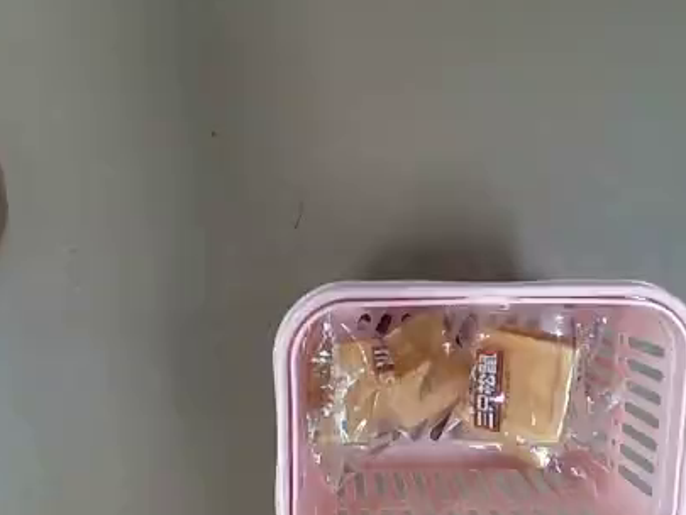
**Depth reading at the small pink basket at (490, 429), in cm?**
Roughly 46.6 centimeters

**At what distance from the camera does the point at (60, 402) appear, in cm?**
Roughly 56.1 centimeters

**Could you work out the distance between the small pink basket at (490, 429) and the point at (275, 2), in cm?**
Roughly 37.4 centimeters

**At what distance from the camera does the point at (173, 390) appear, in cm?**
Roughly 56.5 centimeters

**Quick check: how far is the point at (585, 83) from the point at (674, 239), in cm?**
Roughly 15.3 centimeters

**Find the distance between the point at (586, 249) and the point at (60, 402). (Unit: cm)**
Roughly 47.7 centimeters

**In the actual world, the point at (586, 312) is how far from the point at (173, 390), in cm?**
Roughly 34.7 centimeters

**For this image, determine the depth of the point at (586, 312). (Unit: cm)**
Roughly 50.2 centimeters

